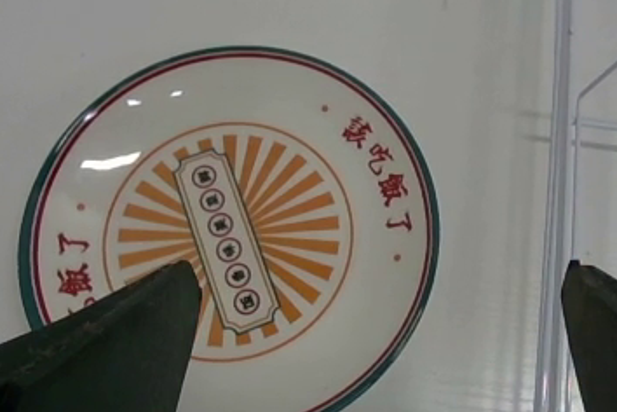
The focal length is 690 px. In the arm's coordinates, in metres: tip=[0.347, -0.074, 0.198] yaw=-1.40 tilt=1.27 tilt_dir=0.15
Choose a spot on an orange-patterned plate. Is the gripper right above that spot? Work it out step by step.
Orange-patterned plate: at (251, 164)
Spot straight below the gripper: (365, 388)
Gap right in the image ≈ -0.061 m
Gap up in the image ≈ 0.114 m
Image right, in the arm's axes = (cos(yaw), sin(yaw)) = (cos(-1.40), sin(-1.40)) = (0.170, -0.985)
Image up, in the arm's axes = (-sin(yaw), cos(yaw)) = (0.985, 0.170)
Move = gap right × image right + gap up × image up = -0.061 × (0.170, -0.985) + 0.114 × (0.985, 0.170) = (0.102, 0.079) m
Target = tip + move = (0.347, -0.074) + (0.102, 0.079) = (0.449, 0.005) m
Distance to move = √(0.102² + 0.079²) = 0.129 m
Lined up (within 0.02 m)? 0.129 ≥ 0.02, so no
